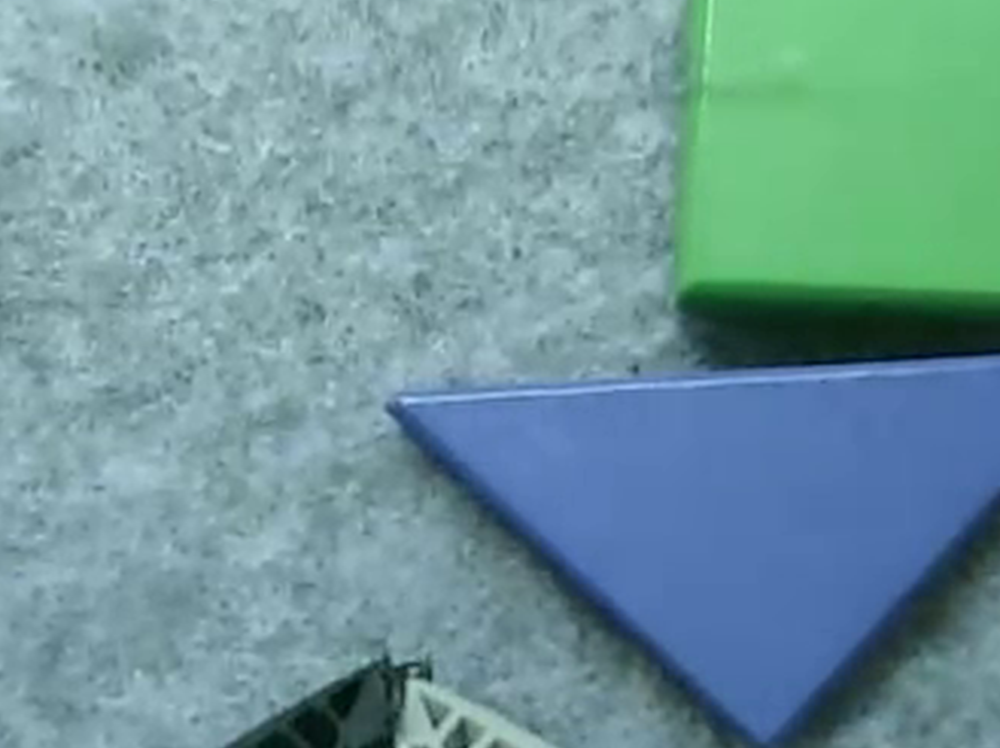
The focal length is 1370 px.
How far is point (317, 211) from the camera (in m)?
0.131
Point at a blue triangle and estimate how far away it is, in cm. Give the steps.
Pixel: (773, 518)
Edges: (752, 373), (777, 740)
Size in the image = √((777 − 752)² + (740 − 373)²) = 368 px
Real size ≈ 3.1 cm
Depth = focal length × real size / size in the image = 1370 × 3.1 / 368 = 11.5 cm
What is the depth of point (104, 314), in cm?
13.2
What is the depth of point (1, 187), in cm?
13.3
